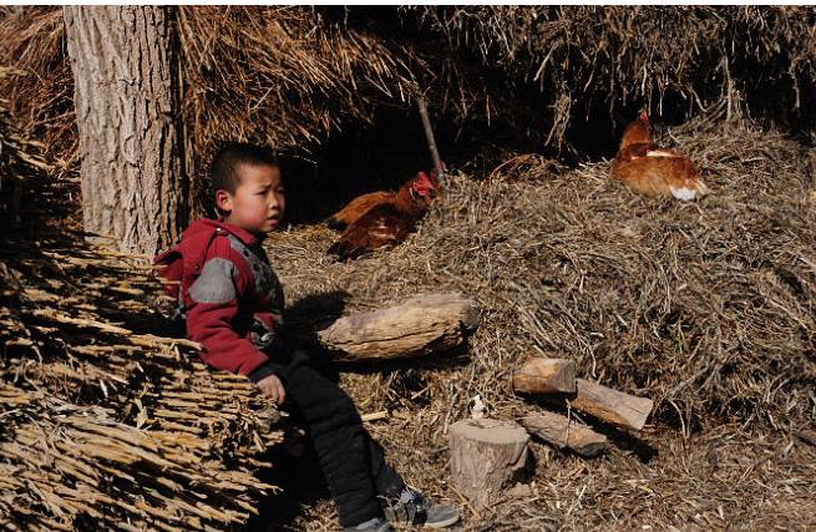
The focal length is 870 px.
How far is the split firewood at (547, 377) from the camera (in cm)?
415.6
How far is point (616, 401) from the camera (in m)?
4.13
